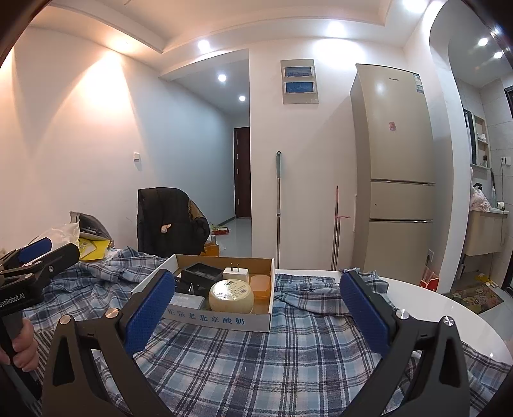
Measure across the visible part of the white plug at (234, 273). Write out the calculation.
Physical span ≈ 4.9 cm
Edge pixels: (223, 272), (249, 276)
Span in the image = √((249 - 223)² + (276 - 272)²) = 26 px
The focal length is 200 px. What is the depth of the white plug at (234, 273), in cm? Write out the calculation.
Depth = focal length × physical span / span in the image = 200 × 4.9 / 26 = 37.7 cm
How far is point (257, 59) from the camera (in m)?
1.537
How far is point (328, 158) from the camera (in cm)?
154.1
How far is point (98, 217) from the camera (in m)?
1.404
